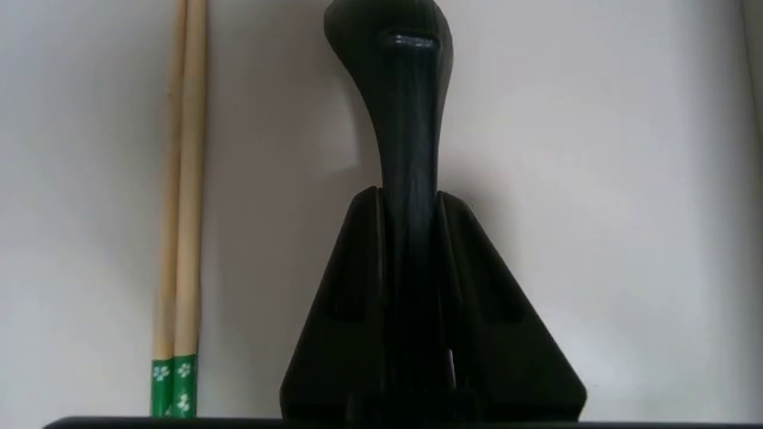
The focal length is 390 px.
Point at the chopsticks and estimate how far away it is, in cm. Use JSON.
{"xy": [180, 190], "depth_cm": 14.6}
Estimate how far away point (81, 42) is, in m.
0.152
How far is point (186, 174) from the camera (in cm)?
14.6
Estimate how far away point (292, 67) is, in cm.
15.3
